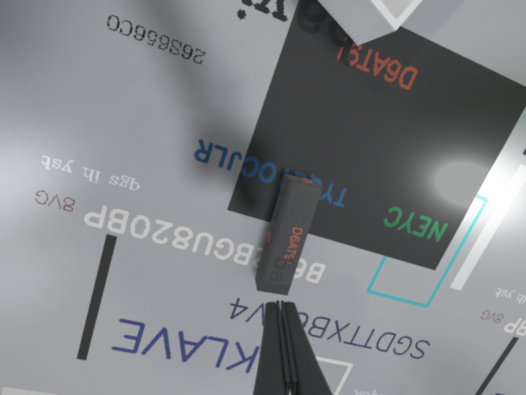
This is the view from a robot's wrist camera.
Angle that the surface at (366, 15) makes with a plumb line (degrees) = 0
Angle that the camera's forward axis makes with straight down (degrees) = 19
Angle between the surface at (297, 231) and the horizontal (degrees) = 0
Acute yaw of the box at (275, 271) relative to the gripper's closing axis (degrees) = 76
